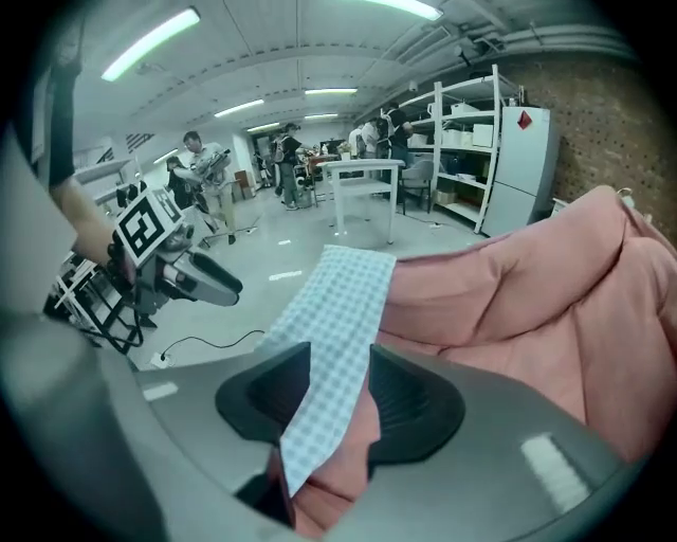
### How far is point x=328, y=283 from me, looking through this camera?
Roughly 0.350m from the viewpoint.

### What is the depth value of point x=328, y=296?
0.322m, roughly.

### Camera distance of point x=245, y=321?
Its depth is about 0.992m.

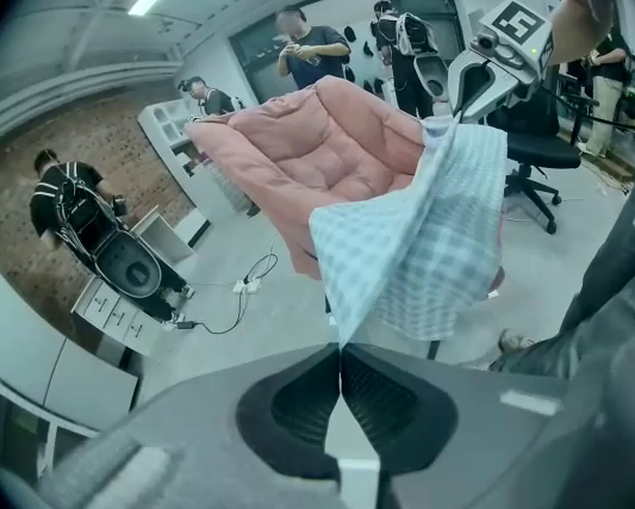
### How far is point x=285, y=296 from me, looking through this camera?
Roughly 1.006m from the viewpoint.

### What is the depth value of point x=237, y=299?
1.141m, roughly.

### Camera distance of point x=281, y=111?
Its depth is about 0.481m.

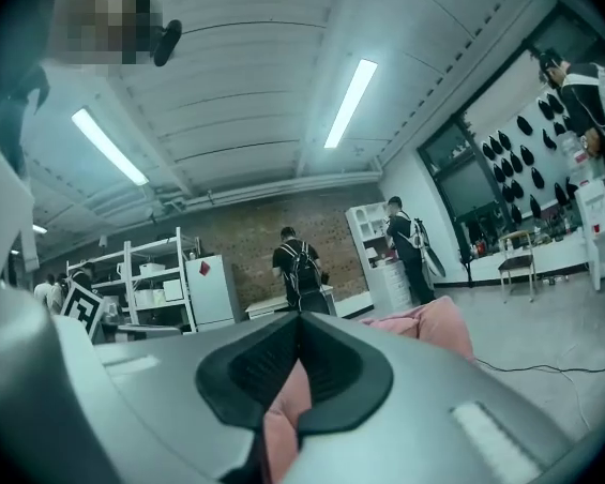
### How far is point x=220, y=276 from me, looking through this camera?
Roughly 1.971m from the viewpoint.

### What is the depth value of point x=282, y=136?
2.032m, roughly.

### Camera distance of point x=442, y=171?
Its depth is about 2.114m.

